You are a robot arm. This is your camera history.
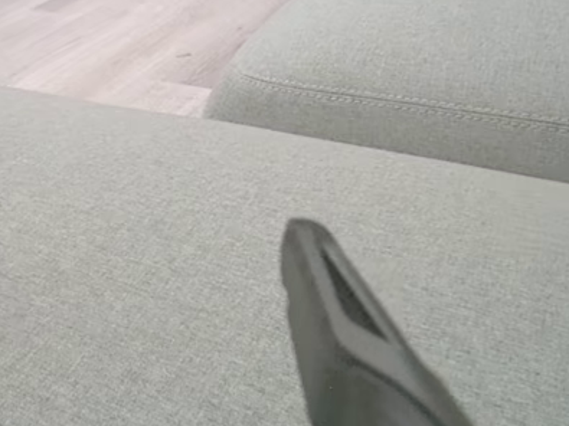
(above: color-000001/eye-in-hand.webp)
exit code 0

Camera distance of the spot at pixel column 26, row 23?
176 cm

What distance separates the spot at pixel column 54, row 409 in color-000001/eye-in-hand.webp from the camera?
26 cm

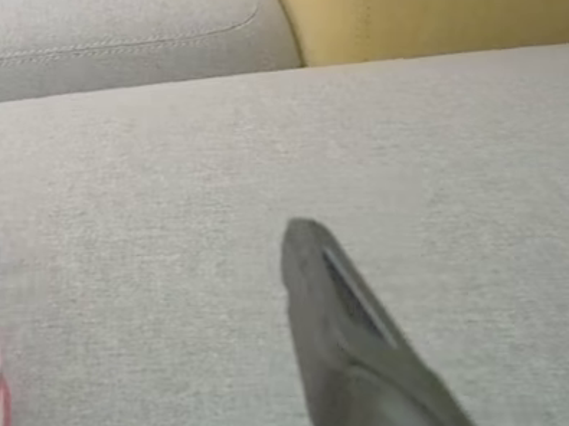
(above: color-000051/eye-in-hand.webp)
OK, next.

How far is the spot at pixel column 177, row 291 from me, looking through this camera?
26 cm

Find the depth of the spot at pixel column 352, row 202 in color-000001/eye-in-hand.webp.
39 cm

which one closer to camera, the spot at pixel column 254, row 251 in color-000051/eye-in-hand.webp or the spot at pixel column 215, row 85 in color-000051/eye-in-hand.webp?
the spot at pixel column 254, row 251 in color-000051/eye-in-hand.webp

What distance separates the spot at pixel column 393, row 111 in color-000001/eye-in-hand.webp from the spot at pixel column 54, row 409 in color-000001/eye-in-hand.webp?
42 cm

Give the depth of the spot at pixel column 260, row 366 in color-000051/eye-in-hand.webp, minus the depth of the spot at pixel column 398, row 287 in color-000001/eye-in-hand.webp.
-9 cm

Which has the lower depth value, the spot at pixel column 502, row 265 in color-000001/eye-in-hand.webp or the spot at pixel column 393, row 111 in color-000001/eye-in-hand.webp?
the spot at pixel column 502, row 265 in color-000001/eye-in-hand.webp

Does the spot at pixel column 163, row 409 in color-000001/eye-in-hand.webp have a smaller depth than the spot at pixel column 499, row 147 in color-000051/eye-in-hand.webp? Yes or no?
yes

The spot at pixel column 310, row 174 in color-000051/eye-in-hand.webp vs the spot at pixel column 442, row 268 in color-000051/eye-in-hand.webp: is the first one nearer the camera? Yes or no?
no

